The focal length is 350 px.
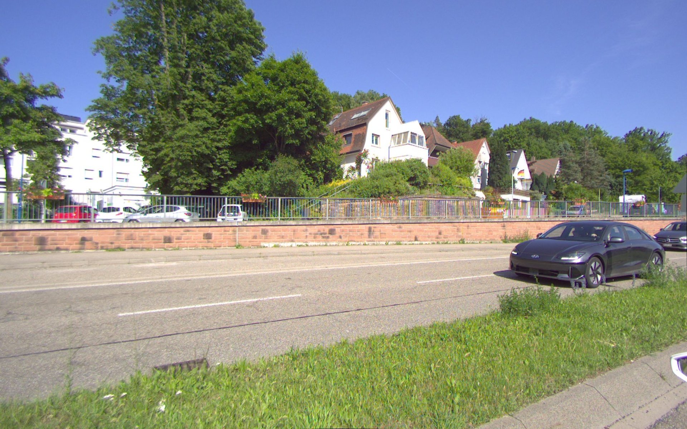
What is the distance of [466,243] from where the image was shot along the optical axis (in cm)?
1671

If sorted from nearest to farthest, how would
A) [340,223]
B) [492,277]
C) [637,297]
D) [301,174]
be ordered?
[637,297] < [492,277] < [340,223] < [301,174]

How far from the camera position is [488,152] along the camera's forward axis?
60.9 m

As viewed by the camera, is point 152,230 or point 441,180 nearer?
point 152,230

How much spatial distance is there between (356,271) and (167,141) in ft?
75.8

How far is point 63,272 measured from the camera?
8.41m

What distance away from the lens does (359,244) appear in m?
15.8

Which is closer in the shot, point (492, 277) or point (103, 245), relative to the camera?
point (492, 277)

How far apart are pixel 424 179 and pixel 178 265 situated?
846 inches

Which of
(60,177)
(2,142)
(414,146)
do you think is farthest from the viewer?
(60,177)

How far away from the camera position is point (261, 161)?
2889 cm

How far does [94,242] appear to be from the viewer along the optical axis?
12498mm

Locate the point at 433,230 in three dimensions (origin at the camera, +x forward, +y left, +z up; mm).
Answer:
(18878, -4692, -679)

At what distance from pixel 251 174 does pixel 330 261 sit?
18.9m

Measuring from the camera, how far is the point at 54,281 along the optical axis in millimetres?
7422

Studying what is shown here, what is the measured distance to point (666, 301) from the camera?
546 cm

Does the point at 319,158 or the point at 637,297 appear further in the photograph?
the point at 319,158

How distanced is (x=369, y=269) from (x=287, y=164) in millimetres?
15267

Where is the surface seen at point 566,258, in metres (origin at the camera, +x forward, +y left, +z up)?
(7.96, -4.98, -0.90)

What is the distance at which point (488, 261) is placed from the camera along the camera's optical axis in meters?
11.9

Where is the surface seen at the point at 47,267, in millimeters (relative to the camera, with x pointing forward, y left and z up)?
(8999, 7631, -1253)

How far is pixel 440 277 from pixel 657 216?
96.2 ft

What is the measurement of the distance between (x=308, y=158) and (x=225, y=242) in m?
16.0
